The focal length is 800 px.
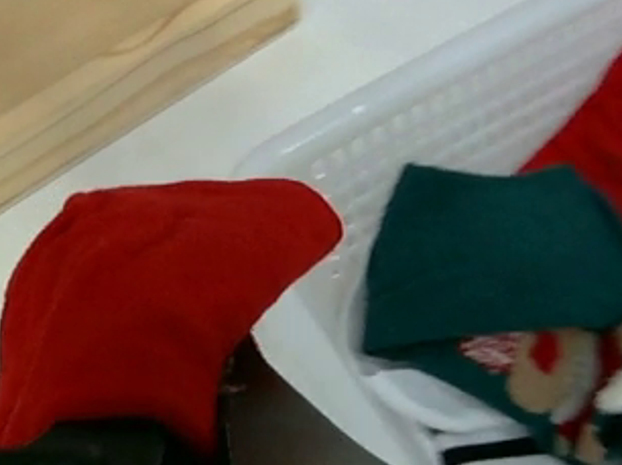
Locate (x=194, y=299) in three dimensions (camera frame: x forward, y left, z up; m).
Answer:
(0.097, 0.014, -0.008)

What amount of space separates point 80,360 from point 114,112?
0.373 m

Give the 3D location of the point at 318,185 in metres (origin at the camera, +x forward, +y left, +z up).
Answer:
(0.344, -0.002, 0.020)

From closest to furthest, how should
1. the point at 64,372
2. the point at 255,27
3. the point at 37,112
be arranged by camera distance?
the point at 64,372, the point at 37,112, the point at 255,27

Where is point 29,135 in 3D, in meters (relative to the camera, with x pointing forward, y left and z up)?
(0.406, 0.149, 0.052)

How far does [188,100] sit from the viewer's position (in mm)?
470

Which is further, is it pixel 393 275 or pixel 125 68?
pixel 125 68

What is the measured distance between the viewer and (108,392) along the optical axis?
0.085 meters

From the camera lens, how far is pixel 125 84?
0.429 m

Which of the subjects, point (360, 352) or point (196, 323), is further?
point (360, 352)

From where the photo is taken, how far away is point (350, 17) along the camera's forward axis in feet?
1.643

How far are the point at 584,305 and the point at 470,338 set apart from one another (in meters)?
0.050

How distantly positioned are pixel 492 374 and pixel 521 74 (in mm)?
136

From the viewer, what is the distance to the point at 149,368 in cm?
8.9

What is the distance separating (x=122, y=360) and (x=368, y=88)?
27.0cm

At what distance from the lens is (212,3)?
0.441 metres

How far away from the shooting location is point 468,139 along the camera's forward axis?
0.385 metres

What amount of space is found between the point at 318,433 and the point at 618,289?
30.2 cm

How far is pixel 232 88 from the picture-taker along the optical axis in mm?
474

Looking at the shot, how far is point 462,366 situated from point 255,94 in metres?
0.209

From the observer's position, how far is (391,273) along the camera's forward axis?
1.182ft

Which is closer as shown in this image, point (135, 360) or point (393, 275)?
point (135, 360)

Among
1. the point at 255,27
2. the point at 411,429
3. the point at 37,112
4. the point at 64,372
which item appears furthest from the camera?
the point at 255,27
